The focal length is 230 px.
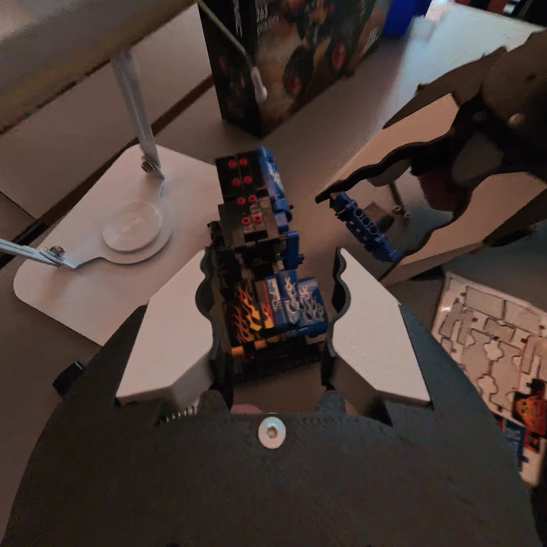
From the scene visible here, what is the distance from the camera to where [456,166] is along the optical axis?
16.7 cm

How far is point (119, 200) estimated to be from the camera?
0.264 meters

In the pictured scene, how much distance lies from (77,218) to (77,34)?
0.679ft

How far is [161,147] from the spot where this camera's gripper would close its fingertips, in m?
0.249

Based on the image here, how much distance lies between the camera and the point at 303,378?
0.201m

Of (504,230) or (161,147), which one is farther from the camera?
(161,147)

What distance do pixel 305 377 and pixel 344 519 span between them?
171 mm

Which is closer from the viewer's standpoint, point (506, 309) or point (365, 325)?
point (365, 325)

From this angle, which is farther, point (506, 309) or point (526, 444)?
point (506, 309)

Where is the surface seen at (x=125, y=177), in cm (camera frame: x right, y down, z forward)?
(-17.8, -11.5, 27.6)

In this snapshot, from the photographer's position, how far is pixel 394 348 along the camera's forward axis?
72 millimetres

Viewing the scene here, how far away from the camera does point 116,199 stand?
0.869 ft

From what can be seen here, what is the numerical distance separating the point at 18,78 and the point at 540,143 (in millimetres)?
254

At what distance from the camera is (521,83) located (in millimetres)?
128

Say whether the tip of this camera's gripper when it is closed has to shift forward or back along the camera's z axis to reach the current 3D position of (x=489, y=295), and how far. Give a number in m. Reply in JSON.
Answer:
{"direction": "forward", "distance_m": 0.070}

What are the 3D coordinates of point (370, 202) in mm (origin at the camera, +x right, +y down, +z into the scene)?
(112, -82, 264)

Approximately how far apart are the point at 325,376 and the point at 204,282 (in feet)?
0.203

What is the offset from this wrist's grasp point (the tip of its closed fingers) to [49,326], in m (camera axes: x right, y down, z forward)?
(-0.215, 0.067, 0.069)

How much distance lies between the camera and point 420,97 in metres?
0.152

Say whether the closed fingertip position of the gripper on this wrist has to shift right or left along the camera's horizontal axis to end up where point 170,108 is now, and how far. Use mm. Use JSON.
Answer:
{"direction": "left", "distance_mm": 147}

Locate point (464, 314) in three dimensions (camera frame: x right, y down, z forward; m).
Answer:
(0.180, 0.038, 0.216)

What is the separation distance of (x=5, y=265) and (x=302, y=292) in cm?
32.0

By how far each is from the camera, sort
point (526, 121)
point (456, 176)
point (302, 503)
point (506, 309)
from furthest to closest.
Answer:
1. point (506, 309)
2. point (456, 176)
3. point (526, 121)
4. point (302, 503)

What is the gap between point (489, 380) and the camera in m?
0.197

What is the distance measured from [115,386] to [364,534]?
0.208 feet

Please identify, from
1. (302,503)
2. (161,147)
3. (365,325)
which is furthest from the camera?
(161,147)

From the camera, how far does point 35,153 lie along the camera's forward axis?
0.983 feet
